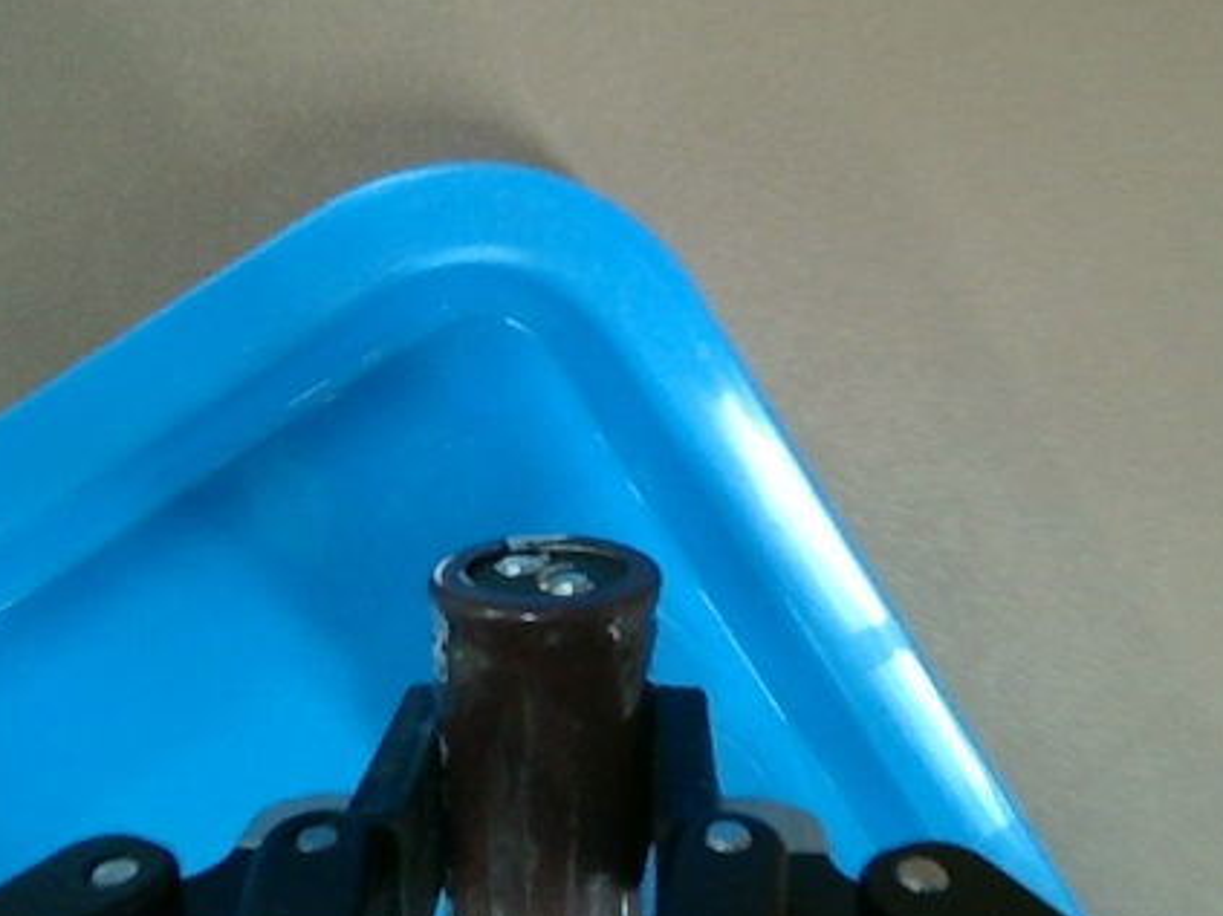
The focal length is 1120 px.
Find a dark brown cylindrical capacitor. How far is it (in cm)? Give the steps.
Position in the image: (545, 732)
Opposite edges: (443, 791), (649, 791)
Span in pixels = 649 - 443 = 206 px
Physical span: about 2.5 cm
Distance from the camera = focal length * physical span / span in pixels = 1120 * 2.5 / 206 = 13.6 cm
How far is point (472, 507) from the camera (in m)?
0.188
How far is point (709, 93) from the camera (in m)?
0.183
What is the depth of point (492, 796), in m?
0.132
